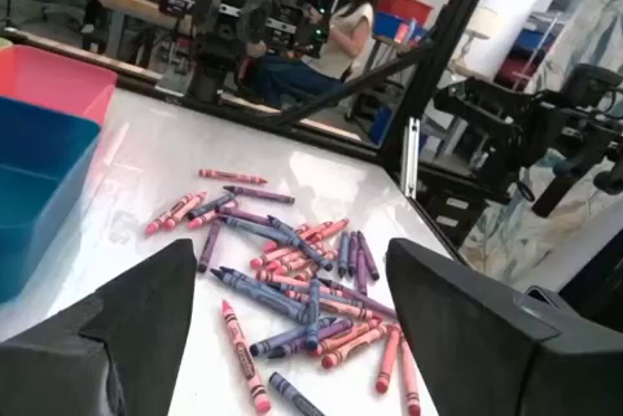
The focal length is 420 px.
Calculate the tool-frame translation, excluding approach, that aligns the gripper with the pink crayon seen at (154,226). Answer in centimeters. left 10, down 11
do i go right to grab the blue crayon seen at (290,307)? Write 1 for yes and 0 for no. 1
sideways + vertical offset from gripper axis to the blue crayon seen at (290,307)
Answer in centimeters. right 2, down 16
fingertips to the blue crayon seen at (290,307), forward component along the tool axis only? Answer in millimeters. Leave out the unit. 200
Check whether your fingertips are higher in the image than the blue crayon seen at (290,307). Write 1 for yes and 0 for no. 1
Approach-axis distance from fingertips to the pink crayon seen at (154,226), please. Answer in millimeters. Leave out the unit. 265
